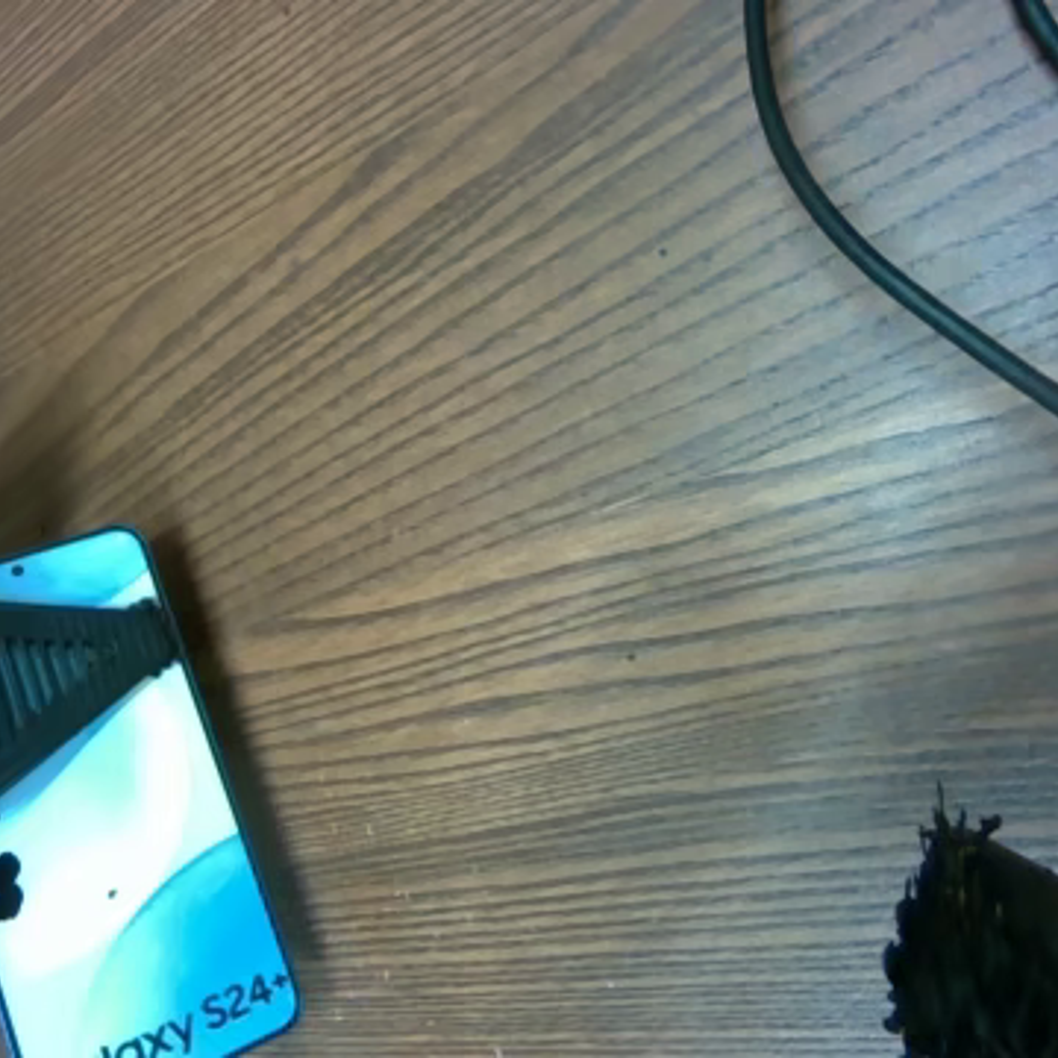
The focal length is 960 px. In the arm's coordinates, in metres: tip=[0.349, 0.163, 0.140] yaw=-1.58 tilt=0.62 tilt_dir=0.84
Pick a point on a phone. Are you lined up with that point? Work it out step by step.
Phone: at (142, 971)
Going straight down, the gripper lands at: (753, 653)
Offset right in the image: about -0.161 m
Offset up in the image: about -0.100 m
Image right, in the arm's axes = (cos(yaw), sin(yaw)) = (cos(-1.58), sin(-1.58)) = (-0.009, -1.000)
Image up, in the arm's axes = (-sin(yaw), cos(yaw)) = (1.000, -0.009)
Move = offset right * image right + offset up * image up = -0.161 * (-0.009, -1.000) + (-0.100) * (1.000, -0.009) = (-0.099, 0.162) m
Target = tip + move = (0.349, 0.163) + (-0.099, 0.162) = (0.250, 0.325) m
Distance to move = sqrt((-0.099)^2 + 0.162^2) = 0.190 m
Lined up (within 0.02 m)? 0.190 >= 0.02, so no
